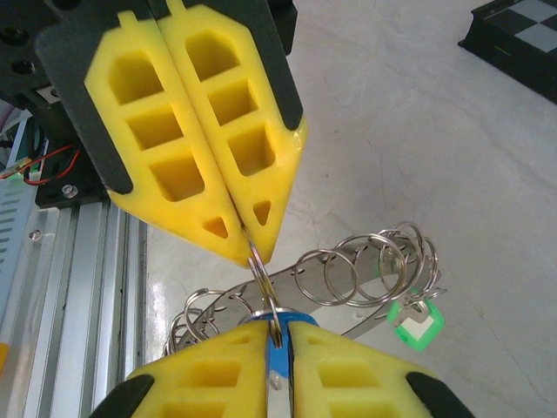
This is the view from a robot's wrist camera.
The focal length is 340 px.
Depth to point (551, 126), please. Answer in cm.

35.2 cm

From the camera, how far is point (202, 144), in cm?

8.0 cm

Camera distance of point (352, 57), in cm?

43.2 cm

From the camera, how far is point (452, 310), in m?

0.259 m

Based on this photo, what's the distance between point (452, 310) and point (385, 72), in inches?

11.3 in

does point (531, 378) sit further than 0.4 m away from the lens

no

